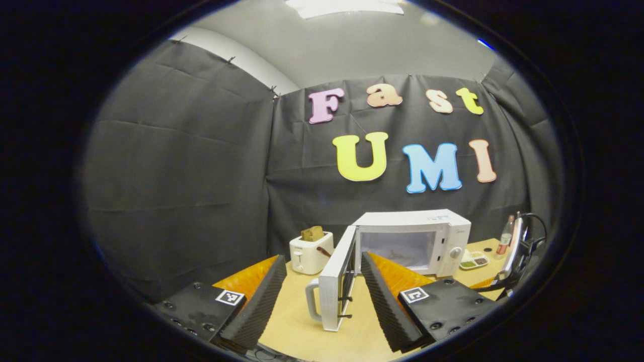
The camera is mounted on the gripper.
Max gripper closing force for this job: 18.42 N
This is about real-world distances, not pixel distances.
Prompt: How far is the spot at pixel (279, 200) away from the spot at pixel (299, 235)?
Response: approx 11.9 in

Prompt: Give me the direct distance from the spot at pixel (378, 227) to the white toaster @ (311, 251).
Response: The distance is about 11.3 in.

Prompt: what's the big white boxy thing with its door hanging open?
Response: a microwave

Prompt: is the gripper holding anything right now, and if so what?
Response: No, nothing held between the fingers

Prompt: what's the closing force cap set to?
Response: 18.42 N

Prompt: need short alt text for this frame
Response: Gripper view of kitchen appliances below colourful wall letters

